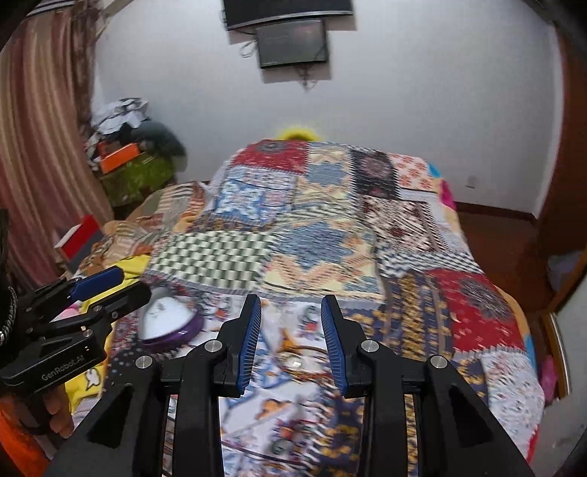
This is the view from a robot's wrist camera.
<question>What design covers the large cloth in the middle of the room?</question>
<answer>It is a patchwork of differently patterned pieces, including checks and floral prints.</answer>
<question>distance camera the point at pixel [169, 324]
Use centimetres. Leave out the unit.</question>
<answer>27.2</answer>
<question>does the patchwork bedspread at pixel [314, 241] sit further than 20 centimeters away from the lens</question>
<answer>yes</answer>
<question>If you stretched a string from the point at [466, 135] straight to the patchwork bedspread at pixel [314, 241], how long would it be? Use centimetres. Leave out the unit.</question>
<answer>150.5</answer>
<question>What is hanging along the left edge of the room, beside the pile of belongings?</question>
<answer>A long curtain</answer>
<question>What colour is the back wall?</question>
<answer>Light grey</answer>
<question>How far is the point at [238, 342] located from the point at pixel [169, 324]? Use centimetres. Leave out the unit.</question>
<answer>25.5</answer>
